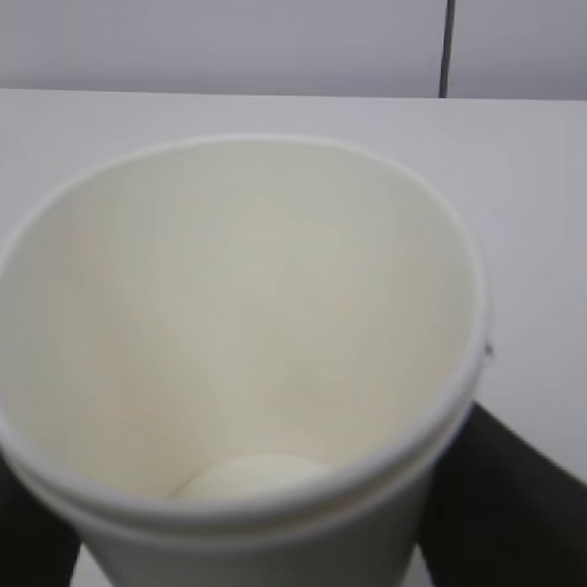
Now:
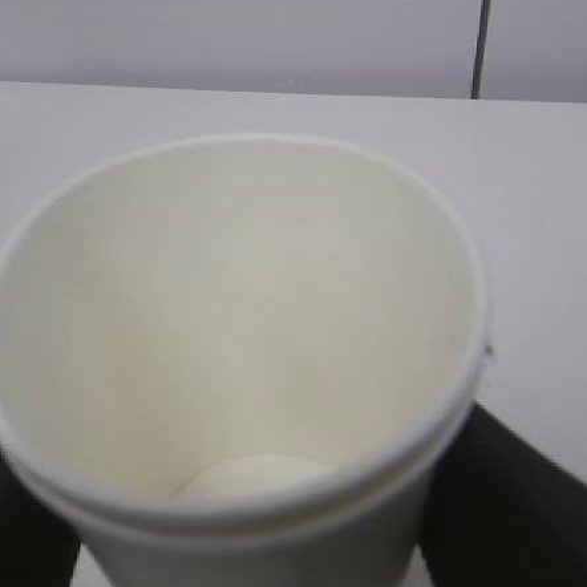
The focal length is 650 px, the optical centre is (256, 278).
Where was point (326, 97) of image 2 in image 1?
[295, 98]
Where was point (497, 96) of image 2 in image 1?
[464, 94]
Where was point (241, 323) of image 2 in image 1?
[201, 327]
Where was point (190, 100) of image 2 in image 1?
[159, 103]
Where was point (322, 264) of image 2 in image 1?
[280, 266]
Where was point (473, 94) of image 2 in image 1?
[441, 93]
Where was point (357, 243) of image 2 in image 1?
[314, 244]
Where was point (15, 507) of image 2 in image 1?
on the gripper
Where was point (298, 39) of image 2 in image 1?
[266, 40]
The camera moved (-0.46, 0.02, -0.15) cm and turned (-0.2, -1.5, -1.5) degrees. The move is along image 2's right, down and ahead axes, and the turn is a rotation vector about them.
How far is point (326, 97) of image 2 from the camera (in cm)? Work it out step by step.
Match in image 1: (295, 98)
Lens distortion: small
Corrected for the turn = (295, 98) rotated by (0.2, 1.5, 1.5) degrees = (317, 96)
Disparity in x = 317 − 326 = -9 px, too small to triangulate
Estimated depth ≈ 34.5 cm
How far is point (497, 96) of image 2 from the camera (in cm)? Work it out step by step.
Match in image 1: (464, 94)
Lens distortion: small
Corrected for the turn = (464, 94) rotated by (0.2, 1.5, 1.5) degrees = (488, 96)
Disparity in x = 488 − 497 = -9 px, too small to triangulate
Estimated depth ≈ 33.3 cm
